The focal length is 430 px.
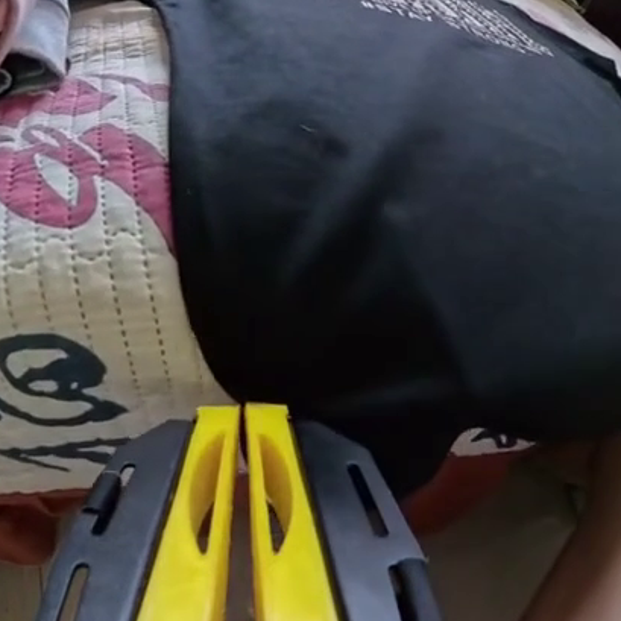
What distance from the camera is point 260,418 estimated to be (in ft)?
0.363

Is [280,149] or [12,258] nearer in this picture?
[12,258]

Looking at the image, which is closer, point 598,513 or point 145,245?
point 145,245

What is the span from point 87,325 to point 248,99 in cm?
13.0

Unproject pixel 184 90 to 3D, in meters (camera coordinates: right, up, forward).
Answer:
(-0.059, 0.114, 0.199)

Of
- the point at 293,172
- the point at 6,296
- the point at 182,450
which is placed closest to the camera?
the point at 182,450

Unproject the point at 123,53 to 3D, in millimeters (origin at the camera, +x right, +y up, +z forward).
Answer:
(-123, 190, 263)

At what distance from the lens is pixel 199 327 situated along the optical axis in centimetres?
16.7

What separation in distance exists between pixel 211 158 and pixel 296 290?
6.7cm

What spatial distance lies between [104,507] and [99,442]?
0.411ft

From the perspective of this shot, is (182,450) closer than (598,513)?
Yes

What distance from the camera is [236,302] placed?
0.547 ft

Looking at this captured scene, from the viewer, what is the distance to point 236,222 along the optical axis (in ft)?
0.550

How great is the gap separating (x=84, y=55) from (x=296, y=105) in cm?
18.6

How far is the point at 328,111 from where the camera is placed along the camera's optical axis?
0.195 m

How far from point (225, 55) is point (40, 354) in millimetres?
201

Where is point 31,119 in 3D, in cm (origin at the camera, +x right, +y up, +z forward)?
(-14.3, 11.2, 19.0)

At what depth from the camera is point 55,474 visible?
7.94 inches

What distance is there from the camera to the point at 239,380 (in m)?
0.177

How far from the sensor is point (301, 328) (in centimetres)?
17.0

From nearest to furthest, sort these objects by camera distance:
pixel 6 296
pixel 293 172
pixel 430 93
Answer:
pixel 6 296 → pixel 293 172 → pixel 430 93

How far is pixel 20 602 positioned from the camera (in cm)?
38.2

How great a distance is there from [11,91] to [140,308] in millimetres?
176
